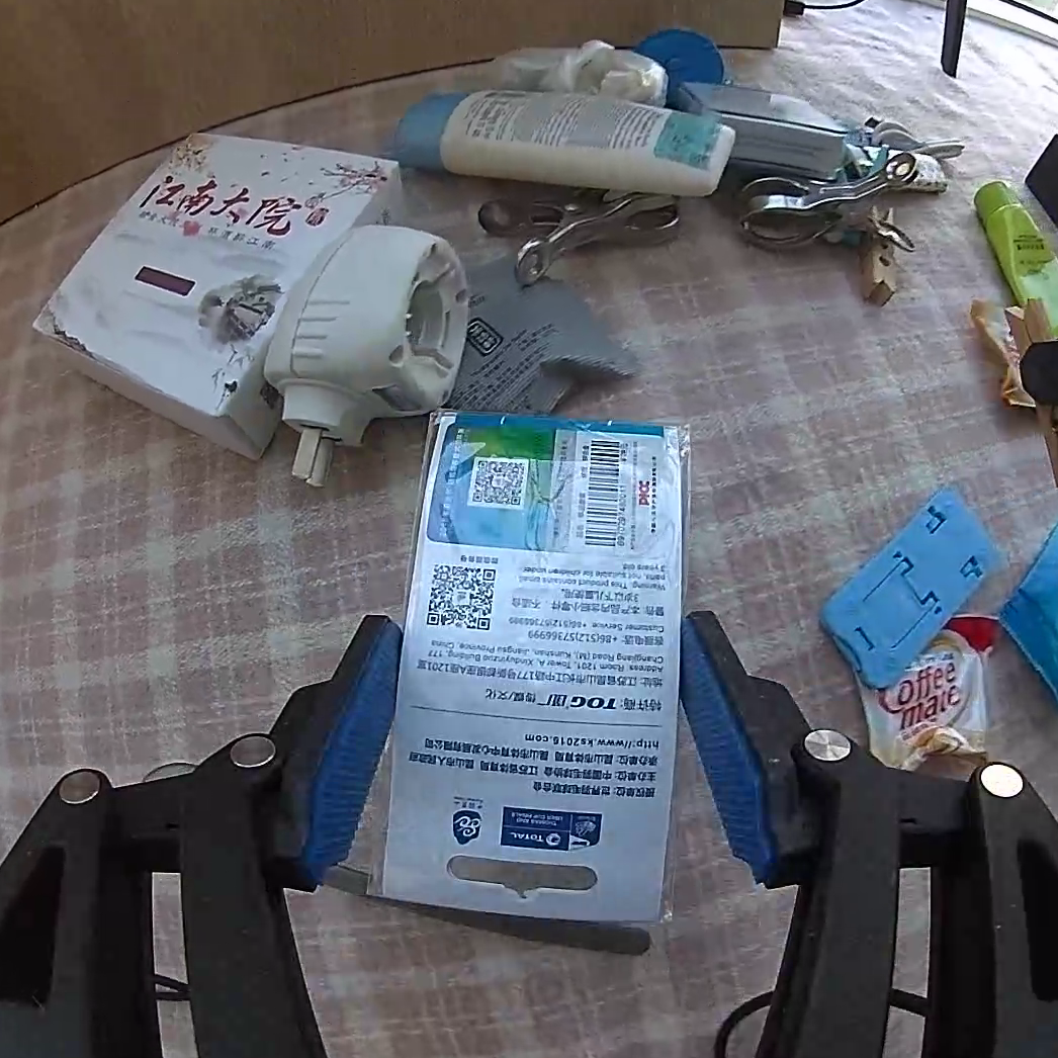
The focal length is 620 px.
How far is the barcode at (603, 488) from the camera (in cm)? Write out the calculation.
Physical span: about 2.3 cm
Endpoints: (601, 546), (605, 441)
Span in pixels = sqrt((605 - 601)^2 + (546 - 441)^2) = 105 px
Distance from the camera = focal length * physical span / span in pixels = 620 * 2.3 / 105 = 13.6 cm
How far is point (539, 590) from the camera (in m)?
0.121
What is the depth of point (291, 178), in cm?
21.2
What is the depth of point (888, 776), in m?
0.066
